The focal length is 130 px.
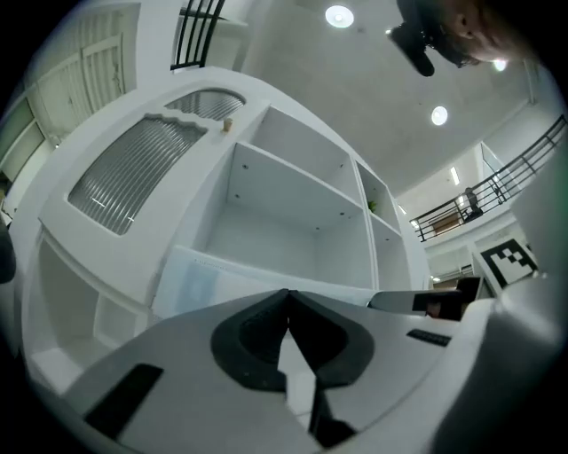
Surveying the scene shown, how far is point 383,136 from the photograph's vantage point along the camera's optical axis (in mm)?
2305

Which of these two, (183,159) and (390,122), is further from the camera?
(390,122)

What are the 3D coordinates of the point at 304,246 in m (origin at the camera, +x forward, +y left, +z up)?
(0.513, -0.076, -0.084)

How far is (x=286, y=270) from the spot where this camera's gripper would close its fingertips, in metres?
0.345

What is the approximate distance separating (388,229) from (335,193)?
0.952ft

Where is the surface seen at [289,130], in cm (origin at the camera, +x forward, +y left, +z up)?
(47.1, -1.7, 37.6)

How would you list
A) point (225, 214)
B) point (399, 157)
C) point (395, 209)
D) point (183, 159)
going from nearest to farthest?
point (183, 159) < point (225, 214) < point (395, 209) < point (399, 157)

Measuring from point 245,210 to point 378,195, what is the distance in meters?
0.678

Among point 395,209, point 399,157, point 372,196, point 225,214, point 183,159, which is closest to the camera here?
point 183,159

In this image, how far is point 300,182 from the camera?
32.5 cm

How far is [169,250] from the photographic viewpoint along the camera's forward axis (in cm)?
12.7

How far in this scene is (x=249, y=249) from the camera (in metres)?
0.413

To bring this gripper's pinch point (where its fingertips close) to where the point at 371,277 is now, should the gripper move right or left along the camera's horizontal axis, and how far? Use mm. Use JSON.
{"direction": "right", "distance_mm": 200}

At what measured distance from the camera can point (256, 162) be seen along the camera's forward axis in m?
0.290

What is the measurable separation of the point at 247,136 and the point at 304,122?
0.270m

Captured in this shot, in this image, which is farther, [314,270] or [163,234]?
[314,270]

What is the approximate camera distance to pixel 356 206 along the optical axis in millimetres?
366

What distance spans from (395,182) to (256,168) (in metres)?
4.208

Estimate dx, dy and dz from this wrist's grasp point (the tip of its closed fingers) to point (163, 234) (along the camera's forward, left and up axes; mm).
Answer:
(14, 149, 42)

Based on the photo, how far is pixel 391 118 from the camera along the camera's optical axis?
187.3 cm

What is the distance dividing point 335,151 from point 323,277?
20.30 inches

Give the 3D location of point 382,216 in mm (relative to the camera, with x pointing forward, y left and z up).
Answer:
(577, -482, 39)

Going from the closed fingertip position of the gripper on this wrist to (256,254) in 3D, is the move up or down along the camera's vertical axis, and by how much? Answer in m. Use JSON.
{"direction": "down", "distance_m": 0.041}

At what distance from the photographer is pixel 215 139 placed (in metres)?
0.208

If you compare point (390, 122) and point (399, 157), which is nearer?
point (390, 122)

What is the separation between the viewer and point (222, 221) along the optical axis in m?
0.407

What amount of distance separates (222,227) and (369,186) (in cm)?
71.3
